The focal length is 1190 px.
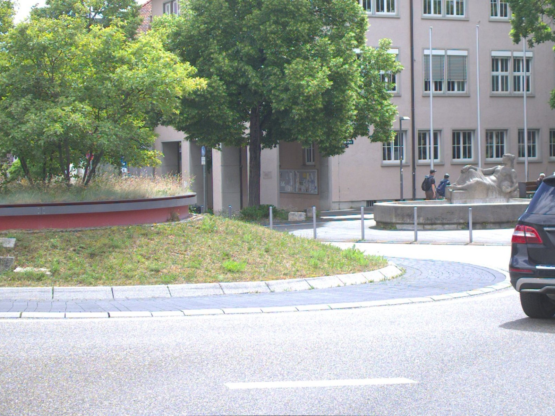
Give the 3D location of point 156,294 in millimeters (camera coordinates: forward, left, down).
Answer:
(15957, 1619, 1155)

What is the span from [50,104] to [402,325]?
773 centimetres

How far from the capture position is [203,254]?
17922 mm

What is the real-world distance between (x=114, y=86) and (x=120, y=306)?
202 inches

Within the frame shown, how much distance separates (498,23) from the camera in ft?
187

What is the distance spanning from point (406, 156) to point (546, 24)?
34.3 feet

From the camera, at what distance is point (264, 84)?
4194 centimetres

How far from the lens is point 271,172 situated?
52.3 meters

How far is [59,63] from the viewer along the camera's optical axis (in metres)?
19.2

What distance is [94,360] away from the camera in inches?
406

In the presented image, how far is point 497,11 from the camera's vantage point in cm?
5703

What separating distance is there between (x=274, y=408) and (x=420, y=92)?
48.2m

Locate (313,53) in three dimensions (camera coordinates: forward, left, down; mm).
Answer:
(42376, -1264, -5484)

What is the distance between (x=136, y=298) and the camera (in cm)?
1585

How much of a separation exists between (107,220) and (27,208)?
1.30 m

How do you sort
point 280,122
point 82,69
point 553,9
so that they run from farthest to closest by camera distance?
point 553,9 > point 280,122 > point 82,69

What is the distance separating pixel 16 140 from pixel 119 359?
8699 mm

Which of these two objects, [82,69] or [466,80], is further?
[466,80]

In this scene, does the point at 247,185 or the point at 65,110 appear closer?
the point at 65,110

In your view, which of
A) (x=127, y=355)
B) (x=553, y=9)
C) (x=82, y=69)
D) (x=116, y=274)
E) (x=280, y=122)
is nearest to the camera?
(x=127, y=355)

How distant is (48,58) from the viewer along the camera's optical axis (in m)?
18.4

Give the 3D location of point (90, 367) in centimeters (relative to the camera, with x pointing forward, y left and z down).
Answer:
(991, 156, 132)
